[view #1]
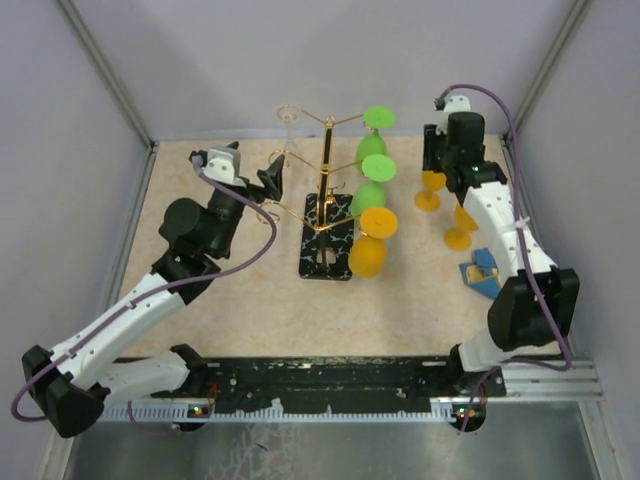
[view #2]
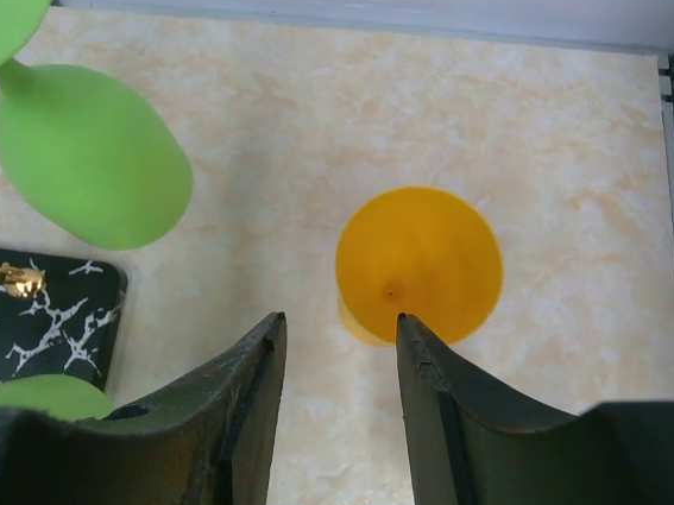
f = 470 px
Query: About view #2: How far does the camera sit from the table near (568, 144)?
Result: 42.2 cm
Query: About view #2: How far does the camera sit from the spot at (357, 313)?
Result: 23.0 cm
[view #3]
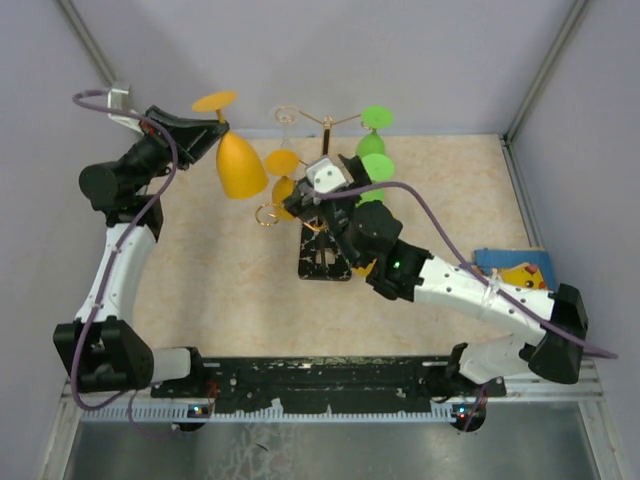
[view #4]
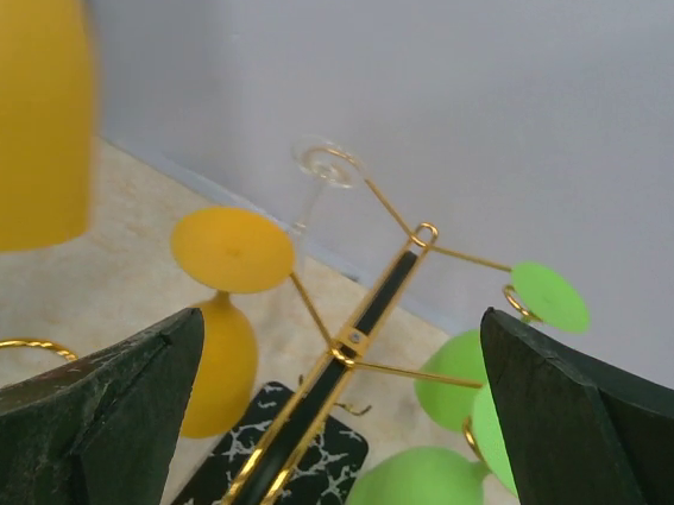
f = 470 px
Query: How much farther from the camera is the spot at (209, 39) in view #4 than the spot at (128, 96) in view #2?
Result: 44.0 cm
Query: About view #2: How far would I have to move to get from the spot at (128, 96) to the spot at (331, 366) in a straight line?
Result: 24.6 cm
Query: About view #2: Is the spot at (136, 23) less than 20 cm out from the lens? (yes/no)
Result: No
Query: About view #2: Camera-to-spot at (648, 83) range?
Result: 43.6 cm
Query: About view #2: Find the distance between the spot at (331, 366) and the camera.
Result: 37.8 cm
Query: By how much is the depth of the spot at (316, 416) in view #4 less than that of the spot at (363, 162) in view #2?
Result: 18.0 cm
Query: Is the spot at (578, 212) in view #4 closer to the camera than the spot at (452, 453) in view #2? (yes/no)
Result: No
